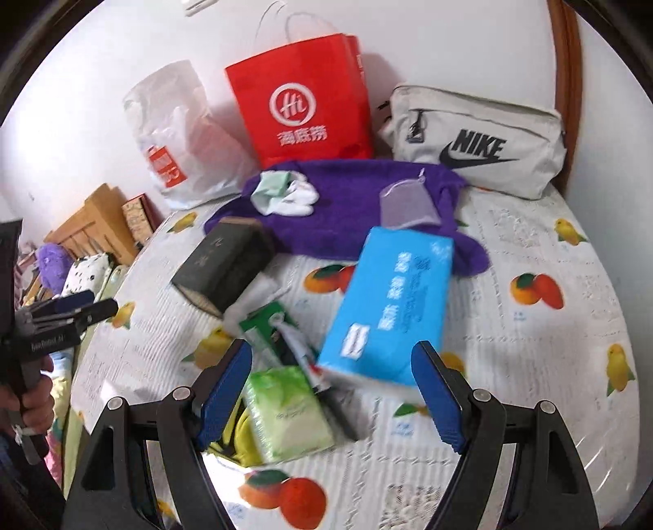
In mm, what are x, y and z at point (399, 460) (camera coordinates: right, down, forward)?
(55, 150, 160)

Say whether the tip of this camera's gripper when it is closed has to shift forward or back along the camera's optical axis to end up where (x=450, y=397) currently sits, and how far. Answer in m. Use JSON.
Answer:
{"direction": "back", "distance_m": 0.058}

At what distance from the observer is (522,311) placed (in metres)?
0.217

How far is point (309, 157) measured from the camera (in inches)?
17.59

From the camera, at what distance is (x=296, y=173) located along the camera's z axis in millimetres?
434

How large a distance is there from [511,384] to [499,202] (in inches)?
11.70

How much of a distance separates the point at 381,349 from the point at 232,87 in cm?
49.9

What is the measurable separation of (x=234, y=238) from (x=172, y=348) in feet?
0.551

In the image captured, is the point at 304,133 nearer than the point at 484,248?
No

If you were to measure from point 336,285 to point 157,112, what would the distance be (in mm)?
457

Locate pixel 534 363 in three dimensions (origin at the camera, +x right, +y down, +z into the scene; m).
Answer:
(0.202, 0.086, 0.178)

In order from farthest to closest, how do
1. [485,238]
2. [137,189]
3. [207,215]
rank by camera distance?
[137,189] > [207,215] > [485,238]

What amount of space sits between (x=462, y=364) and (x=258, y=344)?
0.206 m

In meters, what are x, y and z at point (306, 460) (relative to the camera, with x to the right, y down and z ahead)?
(-0.021, 0.157, 0.172)

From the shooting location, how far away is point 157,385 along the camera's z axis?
0.782ft

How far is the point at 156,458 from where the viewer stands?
6.88 inches

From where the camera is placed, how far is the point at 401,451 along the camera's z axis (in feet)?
0.540

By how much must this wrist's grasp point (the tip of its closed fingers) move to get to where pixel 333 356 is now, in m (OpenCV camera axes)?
(0.000, 0.021, 0.049)

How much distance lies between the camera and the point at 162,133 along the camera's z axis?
338 millimetres

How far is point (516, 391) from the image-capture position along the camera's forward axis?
0.168 meters

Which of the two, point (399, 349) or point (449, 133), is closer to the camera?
point (399, 349)

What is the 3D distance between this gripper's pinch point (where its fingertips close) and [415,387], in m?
0.071

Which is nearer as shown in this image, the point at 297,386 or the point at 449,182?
the point at 297,386

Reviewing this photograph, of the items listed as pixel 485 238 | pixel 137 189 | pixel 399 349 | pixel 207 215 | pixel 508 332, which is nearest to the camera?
pixel 399 349

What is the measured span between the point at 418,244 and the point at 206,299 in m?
0.223

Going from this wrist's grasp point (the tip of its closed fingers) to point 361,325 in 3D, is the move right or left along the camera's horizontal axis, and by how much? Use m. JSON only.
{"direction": "right", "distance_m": 0.022}

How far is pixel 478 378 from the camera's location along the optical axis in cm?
18.8
